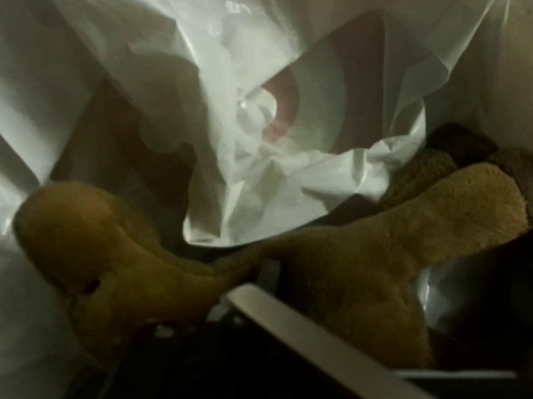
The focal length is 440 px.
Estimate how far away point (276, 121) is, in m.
0.184
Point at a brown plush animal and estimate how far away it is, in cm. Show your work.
Pixel: (462, 209)
Edges: (65, 301), (521, 234)
Apparent size = √((521 − 65)² + (301 − 234)²) = 461 px
Real size ≈ 14.9 cm
Distance from the camera = focal length × real size ÷ apparent size = 440 × 14.9 ÷ 461 = 14.2 cm
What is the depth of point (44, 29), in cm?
16.3
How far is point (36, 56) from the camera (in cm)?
16.5
